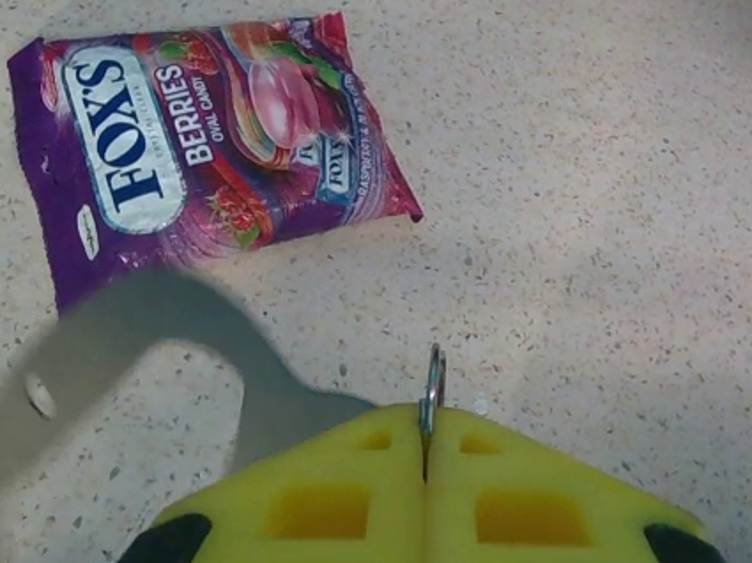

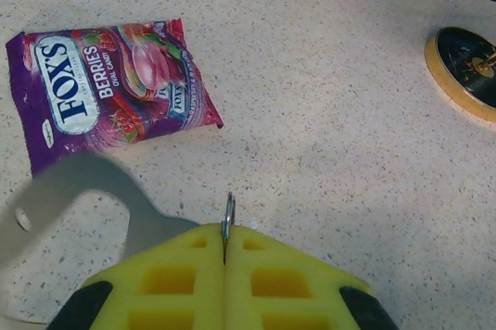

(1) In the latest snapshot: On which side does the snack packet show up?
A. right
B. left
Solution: B.
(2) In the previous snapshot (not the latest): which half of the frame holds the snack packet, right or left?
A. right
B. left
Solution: B.
